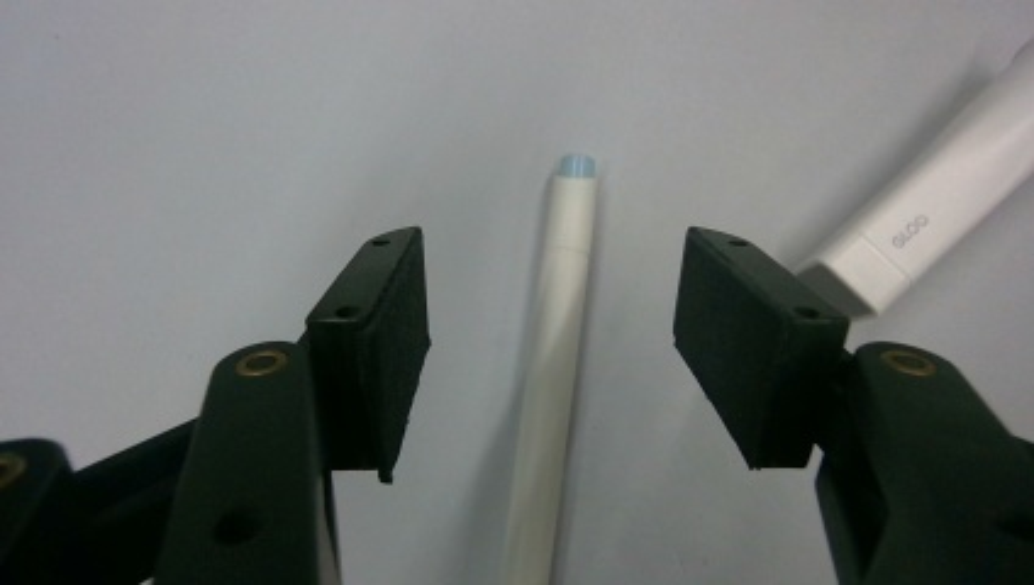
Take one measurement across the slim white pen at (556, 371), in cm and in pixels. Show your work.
Actual size ≈ 1.5 cm
Endpoints: (523, 367), (576, 374)
Size in pixels = √((576 − 523)² + (374 − 367)²) = 53 px
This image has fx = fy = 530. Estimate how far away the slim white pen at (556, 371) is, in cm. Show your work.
Depth = focal length × actual size ÷ size in pixels = 530 × 1.5 ÷ 53 = 15.0 cm
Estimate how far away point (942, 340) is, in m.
0.142
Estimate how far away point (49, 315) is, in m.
0.169
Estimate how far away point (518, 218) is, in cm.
16.0
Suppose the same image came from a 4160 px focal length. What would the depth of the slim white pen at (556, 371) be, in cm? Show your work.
Depth = focal length × actual size ÷ size in pixels = 4160 × 1.5 ÷ 53 = 117.7 cm
